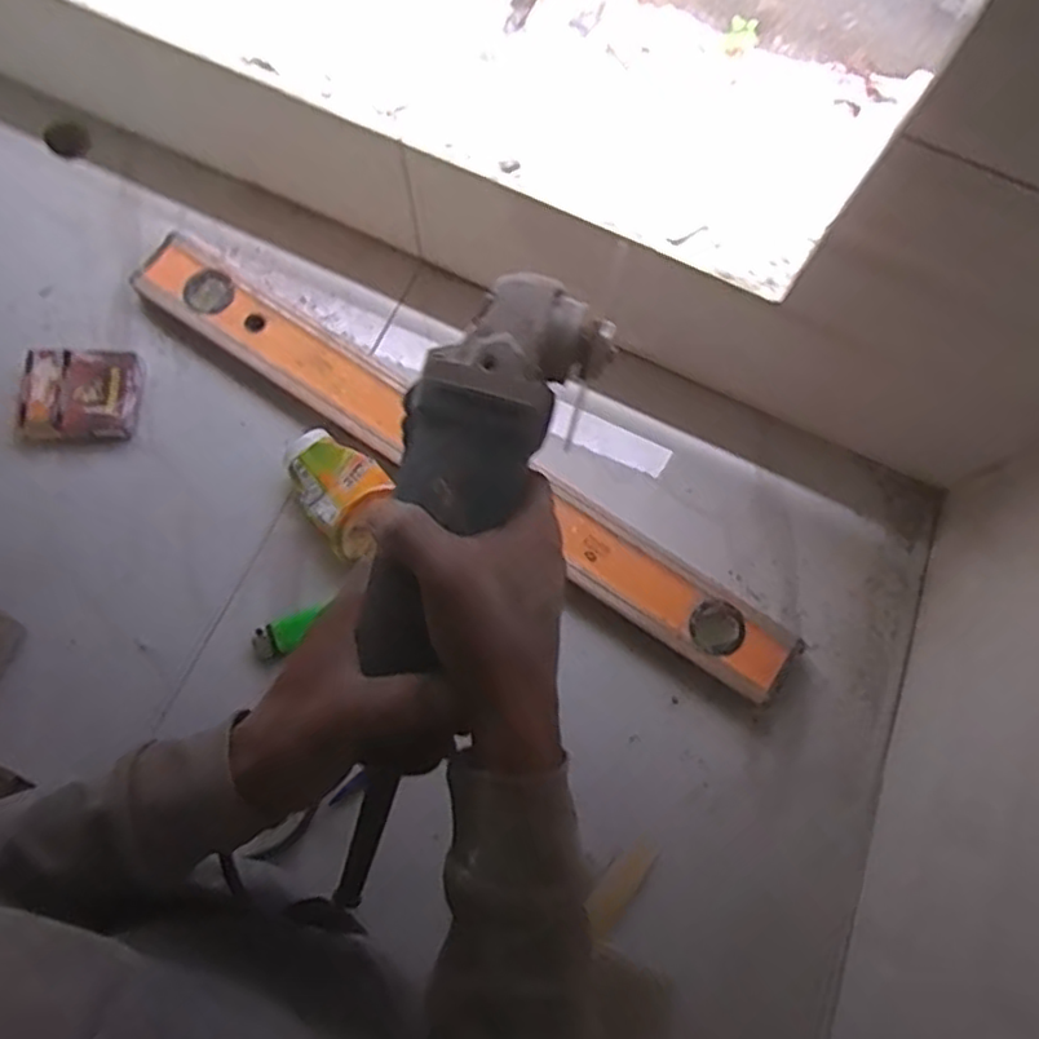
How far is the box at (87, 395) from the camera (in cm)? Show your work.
Edge pixels: (18, 395), (141, 395)
Actual size ≈ 9.9 cm
Size in the image = 141 - 18 = 123 px
Focal length ≈ 780 px
Distance from the camera = focal length · actual size / size in the image = 780 · 9.9 / 123 = 62.8 cm
